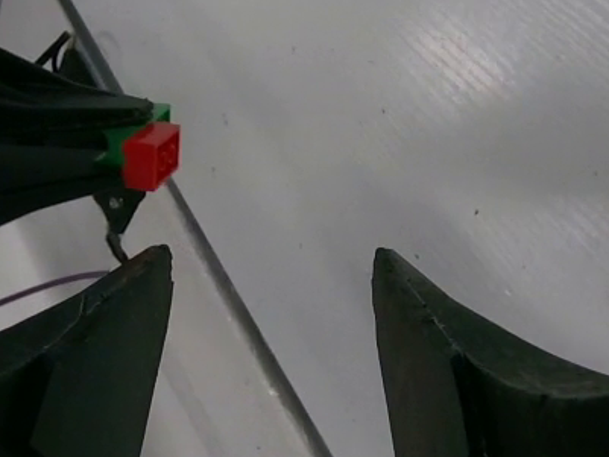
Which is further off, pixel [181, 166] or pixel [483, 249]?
It would be pixel [181, 166].

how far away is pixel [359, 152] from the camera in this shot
It's 34.4 centimeters away.

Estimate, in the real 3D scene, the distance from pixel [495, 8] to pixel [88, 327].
It's about 25.0 centimeters.

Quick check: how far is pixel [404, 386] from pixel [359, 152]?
My estimate is 24.5 centimeters.

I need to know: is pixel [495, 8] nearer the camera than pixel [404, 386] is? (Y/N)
N

